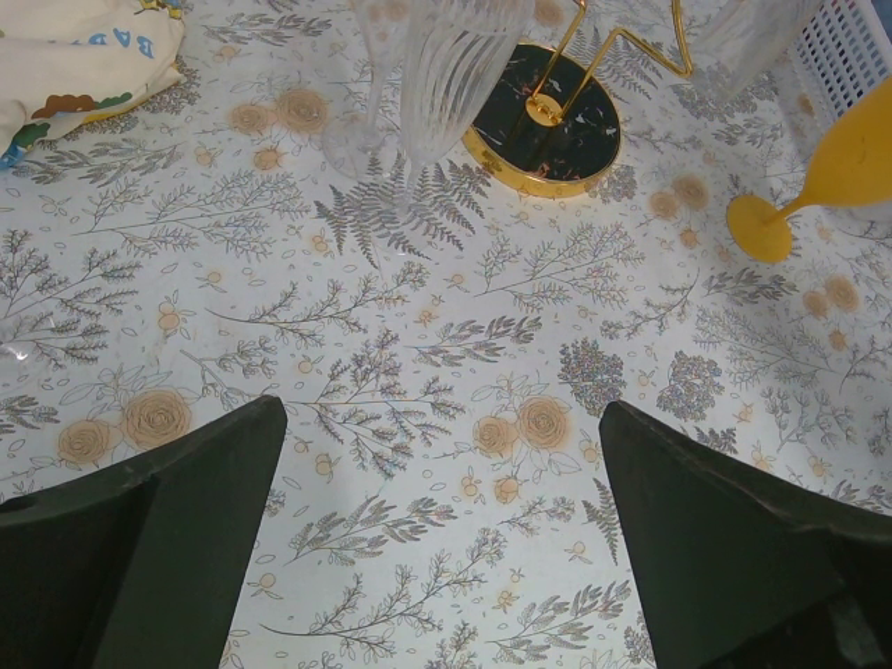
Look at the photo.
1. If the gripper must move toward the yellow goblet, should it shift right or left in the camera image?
right
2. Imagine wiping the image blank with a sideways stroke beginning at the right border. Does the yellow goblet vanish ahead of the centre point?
yes
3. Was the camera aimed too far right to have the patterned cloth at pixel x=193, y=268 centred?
yes
